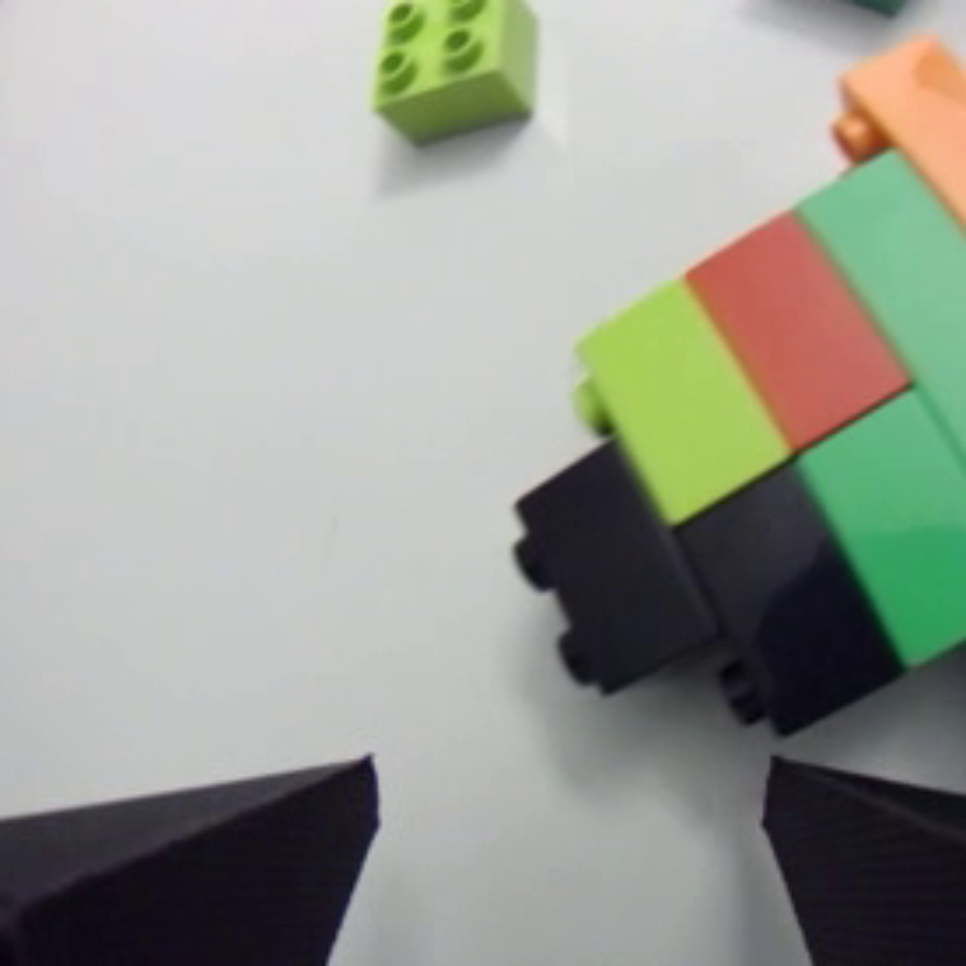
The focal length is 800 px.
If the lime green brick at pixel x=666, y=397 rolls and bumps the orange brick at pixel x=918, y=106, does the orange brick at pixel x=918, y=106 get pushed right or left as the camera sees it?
Right.
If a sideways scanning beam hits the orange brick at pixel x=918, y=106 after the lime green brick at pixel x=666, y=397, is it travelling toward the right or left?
Right.
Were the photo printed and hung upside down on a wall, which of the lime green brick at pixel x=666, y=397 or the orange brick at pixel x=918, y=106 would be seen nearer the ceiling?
The lime green brick.
